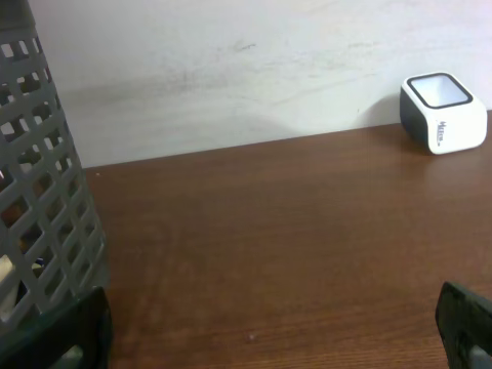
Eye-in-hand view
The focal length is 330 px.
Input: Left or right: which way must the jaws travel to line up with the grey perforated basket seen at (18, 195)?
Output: left
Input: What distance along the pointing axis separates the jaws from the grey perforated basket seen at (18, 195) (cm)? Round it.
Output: 14 cm
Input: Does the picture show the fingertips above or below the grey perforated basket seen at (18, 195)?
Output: below
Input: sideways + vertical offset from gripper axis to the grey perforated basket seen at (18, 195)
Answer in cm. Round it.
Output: left by 18 cm, down by 4 cm
